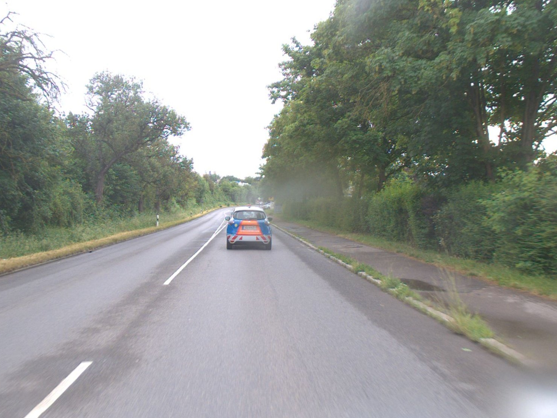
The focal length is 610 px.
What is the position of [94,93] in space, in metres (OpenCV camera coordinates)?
(-13.06, -7.84, 42.61)

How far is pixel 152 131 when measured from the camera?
4176 cm

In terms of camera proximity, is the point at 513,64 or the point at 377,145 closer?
the point at 513,64

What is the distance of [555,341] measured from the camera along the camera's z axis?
6906 millimetres

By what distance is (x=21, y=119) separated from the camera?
2345 centimetres

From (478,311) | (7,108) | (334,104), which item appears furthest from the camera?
(334,104)

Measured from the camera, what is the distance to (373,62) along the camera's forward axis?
52.8 ft

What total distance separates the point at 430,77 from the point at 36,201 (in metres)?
20.0

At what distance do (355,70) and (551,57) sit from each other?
19.8ft

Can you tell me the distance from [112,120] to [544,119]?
2778cm

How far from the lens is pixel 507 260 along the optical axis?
49.5 ft

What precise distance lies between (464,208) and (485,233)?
58.0 inches

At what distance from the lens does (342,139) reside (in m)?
34.1

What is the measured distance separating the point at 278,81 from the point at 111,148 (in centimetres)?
1293

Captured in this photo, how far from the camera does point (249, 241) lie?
71.6ft

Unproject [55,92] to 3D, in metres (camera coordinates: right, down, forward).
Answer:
(-8.13, -4.05, 21.85)

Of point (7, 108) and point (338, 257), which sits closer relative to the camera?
point (338, 257)

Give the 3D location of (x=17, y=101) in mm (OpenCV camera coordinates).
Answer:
(-10219, -3986, 23352)

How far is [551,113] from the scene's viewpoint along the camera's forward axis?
746 inches

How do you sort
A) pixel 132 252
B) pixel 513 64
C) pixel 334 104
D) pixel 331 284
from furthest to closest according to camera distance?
pixel 334 104 > pixel 132 252 > pixel 513 64 > pixel 331 284

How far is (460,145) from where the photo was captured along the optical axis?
57.8 ft

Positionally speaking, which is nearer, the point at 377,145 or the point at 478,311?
the point at 478,311

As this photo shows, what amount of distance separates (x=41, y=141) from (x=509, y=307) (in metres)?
22.3
